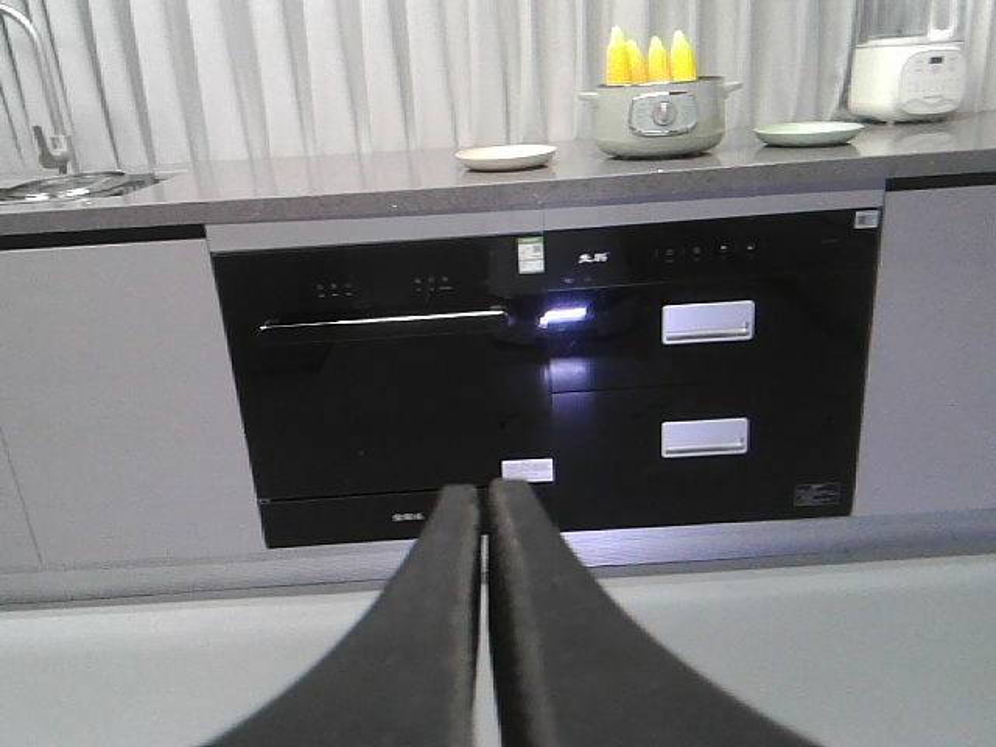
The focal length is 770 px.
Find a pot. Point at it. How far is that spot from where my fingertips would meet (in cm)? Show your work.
Where the fingertips would meet: at (479, 535), depth ~ 12.0 cm
Pot: at (645, 120), depth ~ 138.4 cm
Forward = object depth - fingertip depth = 138.4 - 12.0 = 126.4 cm
Right of the fingertips ~ 29.8 cm
Down from the fingertips ~ -42.8 cm
Straight-line distance = sqrt(forward**2 + right**2 + down**2) = sqrt(126.4**2 + 29.8**2 + (-42.8)**2) = 136.7 cm
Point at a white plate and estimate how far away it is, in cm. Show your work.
Position in the image: (492, 156)
Opposite edges: (458, 157), (550, 157)
Size in pixels = 550 - 458 = 92 px
Real size ~ 17.5 cm
Distance from the camera = focal length * real size / size in pixels = 770 * 17.5 / 92 = 146.5 cm
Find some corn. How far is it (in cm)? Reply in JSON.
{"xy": [659, 69], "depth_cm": 152.6}
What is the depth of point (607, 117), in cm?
144.2
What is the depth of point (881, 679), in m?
1.285
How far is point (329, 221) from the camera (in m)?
1.336
